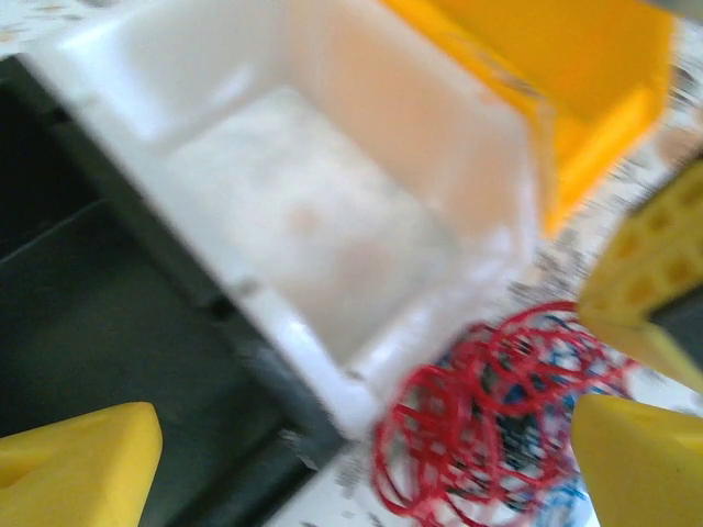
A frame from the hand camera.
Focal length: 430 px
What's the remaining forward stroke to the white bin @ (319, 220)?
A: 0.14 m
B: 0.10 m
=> A
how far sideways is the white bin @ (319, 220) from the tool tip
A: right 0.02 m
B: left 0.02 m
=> B
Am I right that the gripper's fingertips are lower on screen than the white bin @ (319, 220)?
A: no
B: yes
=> B
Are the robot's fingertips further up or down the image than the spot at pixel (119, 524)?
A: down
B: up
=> B
